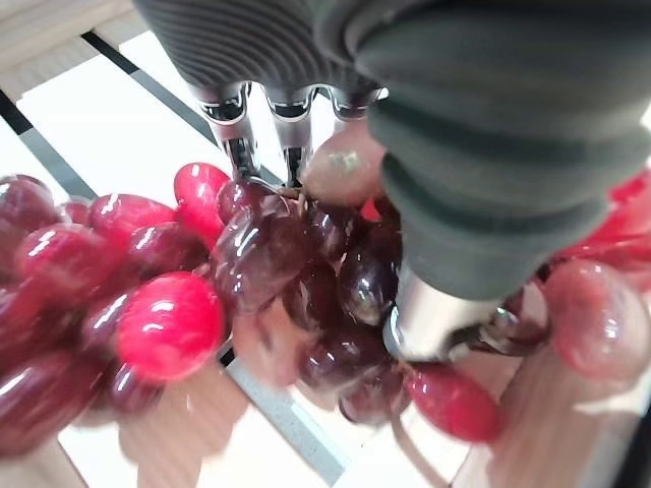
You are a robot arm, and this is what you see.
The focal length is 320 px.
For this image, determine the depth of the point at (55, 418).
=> 3.2 inches
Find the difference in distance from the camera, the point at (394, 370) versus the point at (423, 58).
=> 2.4 inches
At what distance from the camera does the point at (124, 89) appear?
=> 7.2 inches
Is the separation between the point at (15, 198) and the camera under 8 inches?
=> yes
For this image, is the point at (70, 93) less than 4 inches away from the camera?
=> no
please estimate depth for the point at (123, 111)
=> 6.9 inches
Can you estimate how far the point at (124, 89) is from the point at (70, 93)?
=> 1.2 inches
